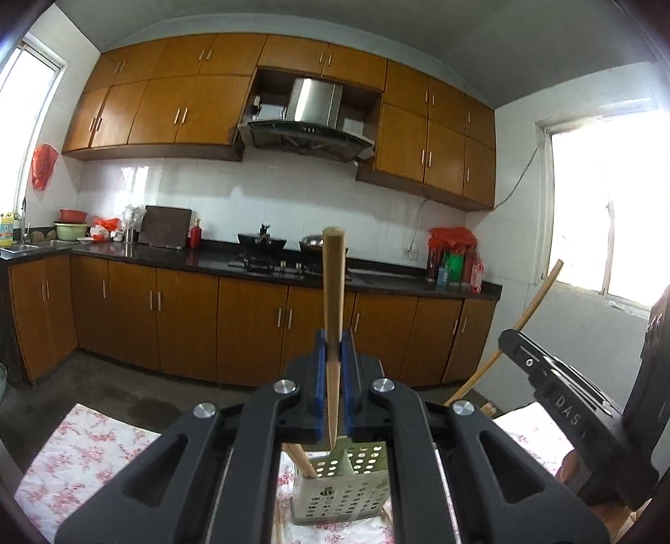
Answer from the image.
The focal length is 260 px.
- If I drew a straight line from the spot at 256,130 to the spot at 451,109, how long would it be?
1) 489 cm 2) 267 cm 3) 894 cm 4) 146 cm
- 4)
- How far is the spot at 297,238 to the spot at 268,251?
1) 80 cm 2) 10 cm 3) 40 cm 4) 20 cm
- 3)
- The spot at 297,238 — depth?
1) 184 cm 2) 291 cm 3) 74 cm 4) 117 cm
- 1)
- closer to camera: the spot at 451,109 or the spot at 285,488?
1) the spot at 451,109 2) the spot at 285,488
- 2)
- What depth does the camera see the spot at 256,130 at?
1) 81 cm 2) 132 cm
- 2)
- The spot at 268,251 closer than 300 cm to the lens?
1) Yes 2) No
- 1)
